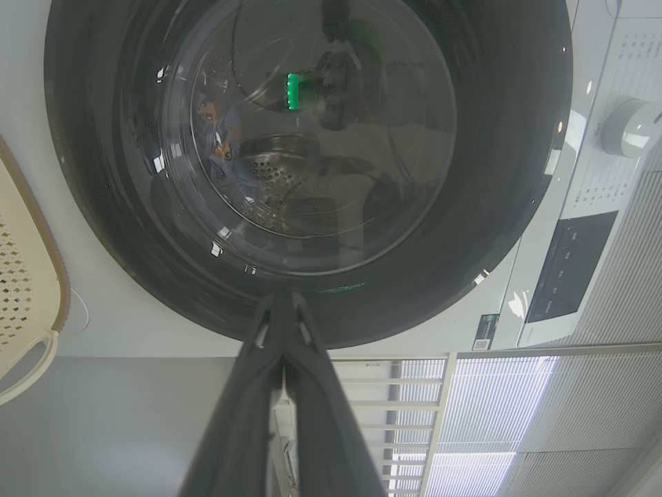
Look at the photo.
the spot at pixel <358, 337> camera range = 40.4 centimeters.
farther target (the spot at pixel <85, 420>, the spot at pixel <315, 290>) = The spot at pixel <85, 420>.
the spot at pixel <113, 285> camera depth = 40.8 centimeters.
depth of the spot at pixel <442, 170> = 35.4 centimeters.
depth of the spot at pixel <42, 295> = 37.3 centimeters.
